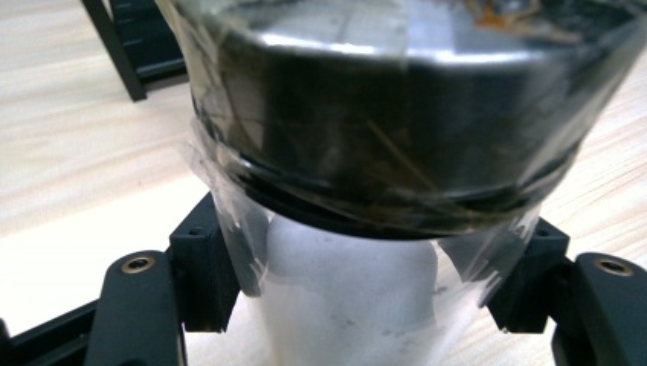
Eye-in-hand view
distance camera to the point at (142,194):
21.7 centimetres
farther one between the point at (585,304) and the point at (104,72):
the point at (104,72)
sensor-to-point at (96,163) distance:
23.3 centimetres
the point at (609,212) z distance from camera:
20.6 centimetres
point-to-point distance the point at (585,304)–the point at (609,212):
19.6 centimetres
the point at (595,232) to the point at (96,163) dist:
32.9 centimetres
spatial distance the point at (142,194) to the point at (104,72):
17.2 centimetres
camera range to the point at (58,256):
18.6 centimetres
